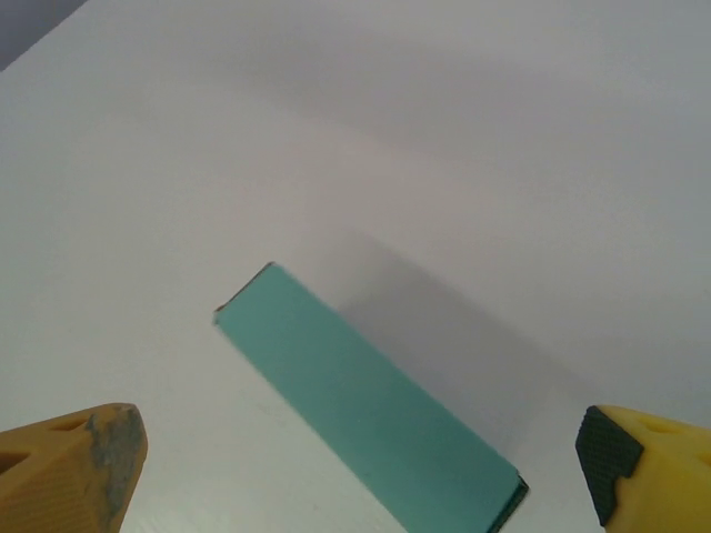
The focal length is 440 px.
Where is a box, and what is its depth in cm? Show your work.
Location: (368, 411)
Edge pixels: (332, 449), (400, 370)
Span in pixels = √((400 - 332)² + (449 - 370)²) = 104 px
Physical span ≈ 4.2 cm
Distance = focal length · physical span / span in pixels = 440 · 4.2 / 104 = 17.8 cm
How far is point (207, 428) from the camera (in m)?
0.294
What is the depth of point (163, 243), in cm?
36.9
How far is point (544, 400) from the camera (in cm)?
26.3
